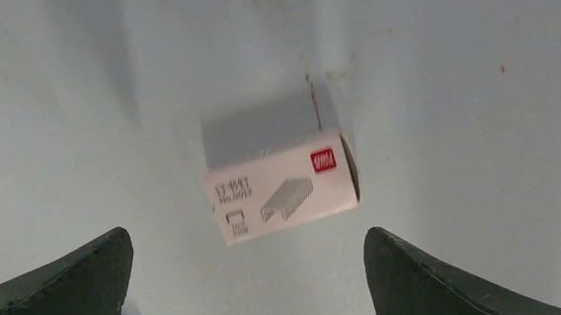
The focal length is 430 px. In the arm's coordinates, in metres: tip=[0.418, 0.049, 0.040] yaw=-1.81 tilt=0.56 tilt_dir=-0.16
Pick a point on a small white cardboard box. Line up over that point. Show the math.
Small white cardboard box: at (280, 181)
Spot straight below the gripper: (248, 213)
Error right in the picture ≈ 0.012 m
Error up in the picture ≈ 0.013 m
Picture right, in the arm's axes = (cos(yaw), sin(yaw)) = (cos(-1.81), sin(-1.81)) = (-0.237, -0.972)
Picture up, in the arm's axes = (-sin(yaw), cos(yaw)) = (0.972, -0.237)
Move = error right × picture right + error up × picture up = 0.012 × (-0.237, -0.972) + 0.013 × (0.972, -0.237) = (0.010, -0.015) m
Goal = tip + move = (0.418, 0.049) + (0.010, -0.015) = (0.428, 0.034) m
Length of the move = √(0.010² + (-0.015)²) = 0.018 m
Lined up to begin with (within 0.02 m)? 0.018 < 0.02, so yes
